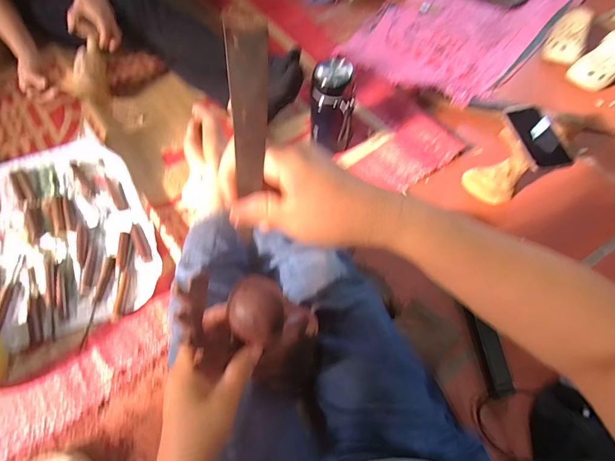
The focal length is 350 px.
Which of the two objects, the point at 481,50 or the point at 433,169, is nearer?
the point at 433,169

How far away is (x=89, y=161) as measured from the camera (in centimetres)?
86.2

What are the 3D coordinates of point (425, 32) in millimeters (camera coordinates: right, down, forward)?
(349, -584, 1047)

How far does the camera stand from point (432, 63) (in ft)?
3.277

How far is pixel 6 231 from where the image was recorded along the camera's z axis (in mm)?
780

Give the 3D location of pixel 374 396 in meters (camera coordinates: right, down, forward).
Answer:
(0.083, 0.206, 0.439)

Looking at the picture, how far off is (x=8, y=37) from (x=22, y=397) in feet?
2.825

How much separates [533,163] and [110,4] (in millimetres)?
1001

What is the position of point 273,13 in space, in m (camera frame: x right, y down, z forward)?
(-0.113, -0.717, 1.172)

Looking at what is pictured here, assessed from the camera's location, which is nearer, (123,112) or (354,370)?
(354,370)

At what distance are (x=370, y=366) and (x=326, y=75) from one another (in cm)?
54.8

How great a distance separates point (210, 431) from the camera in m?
0.276

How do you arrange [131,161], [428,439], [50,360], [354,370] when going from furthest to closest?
1. [131,161]
2. [50,360]
3. [354,370]
4. [428,439]

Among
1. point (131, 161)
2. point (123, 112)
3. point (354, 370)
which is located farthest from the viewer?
point (123, 112)

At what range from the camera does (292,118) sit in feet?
3.151

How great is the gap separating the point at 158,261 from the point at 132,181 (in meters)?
0.217

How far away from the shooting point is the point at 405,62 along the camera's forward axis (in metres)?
1.007

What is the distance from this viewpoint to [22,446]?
1.967 ft

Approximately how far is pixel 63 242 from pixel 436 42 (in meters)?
1.093

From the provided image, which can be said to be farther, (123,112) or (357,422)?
(123,112)

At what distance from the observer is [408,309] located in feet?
1.932

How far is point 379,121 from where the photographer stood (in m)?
0.909

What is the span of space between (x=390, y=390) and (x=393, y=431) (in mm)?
45
